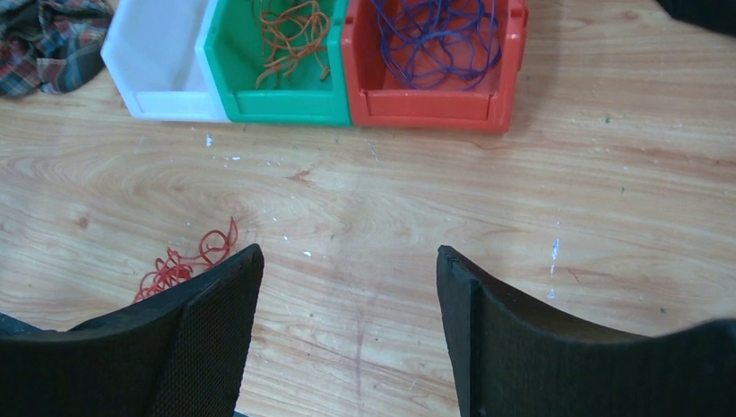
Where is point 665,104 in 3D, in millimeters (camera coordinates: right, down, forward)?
(213, -74, 273)

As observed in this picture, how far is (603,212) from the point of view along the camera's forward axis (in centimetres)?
26.8

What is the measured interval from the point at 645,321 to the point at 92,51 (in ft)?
1.978

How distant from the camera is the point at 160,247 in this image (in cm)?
37.7

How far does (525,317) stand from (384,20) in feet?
0.993

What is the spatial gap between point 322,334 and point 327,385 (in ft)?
0.122

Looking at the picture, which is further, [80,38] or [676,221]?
[80,38]

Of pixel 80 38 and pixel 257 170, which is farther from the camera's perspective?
pixel 80 38

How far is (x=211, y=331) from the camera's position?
99mm

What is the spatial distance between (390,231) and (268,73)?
20.1cm

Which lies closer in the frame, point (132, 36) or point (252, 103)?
point (252, 103)

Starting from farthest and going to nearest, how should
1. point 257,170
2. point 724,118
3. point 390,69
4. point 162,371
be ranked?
1. point 257,170
2. point 390,69
3. point 724,118
4. point 162,371

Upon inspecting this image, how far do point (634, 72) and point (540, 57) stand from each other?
67 mm

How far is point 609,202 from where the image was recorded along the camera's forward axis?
269 millimetres

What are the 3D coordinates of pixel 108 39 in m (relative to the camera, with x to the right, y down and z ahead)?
(-0.243, -0.158, 0.354)

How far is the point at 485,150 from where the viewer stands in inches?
11.96

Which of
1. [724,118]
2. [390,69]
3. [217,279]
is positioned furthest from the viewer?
[390,69]

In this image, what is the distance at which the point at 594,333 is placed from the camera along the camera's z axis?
0.069 meters

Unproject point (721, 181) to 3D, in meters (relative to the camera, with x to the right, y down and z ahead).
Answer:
(0.232, -0.018, 0.252)

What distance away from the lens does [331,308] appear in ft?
1.017

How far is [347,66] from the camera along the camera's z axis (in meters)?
0.282

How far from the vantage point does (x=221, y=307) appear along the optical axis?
0.349 feet

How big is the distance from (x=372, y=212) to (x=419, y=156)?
6.0 cm
